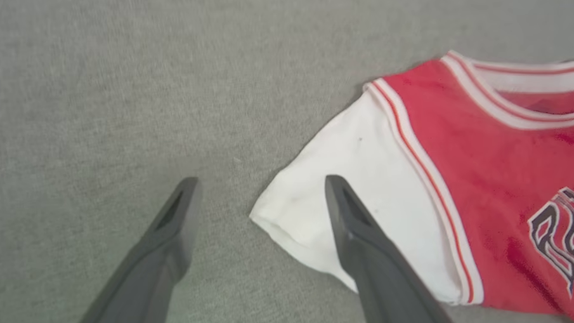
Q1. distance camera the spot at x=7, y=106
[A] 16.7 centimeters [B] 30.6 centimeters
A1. A

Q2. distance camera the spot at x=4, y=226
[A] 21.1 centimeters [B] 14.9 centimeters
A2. B

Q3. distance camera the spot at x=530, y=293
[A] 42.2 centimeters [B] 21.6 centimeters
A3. B

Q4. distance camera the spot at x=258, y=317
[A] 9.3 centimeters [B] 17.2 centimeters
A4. B

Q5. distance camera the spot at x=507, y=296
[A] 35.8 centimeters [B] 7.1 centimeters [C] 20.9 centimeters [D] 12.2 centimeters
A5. C

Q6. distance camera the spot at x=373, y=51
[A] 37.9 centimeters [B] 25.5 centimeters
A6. B

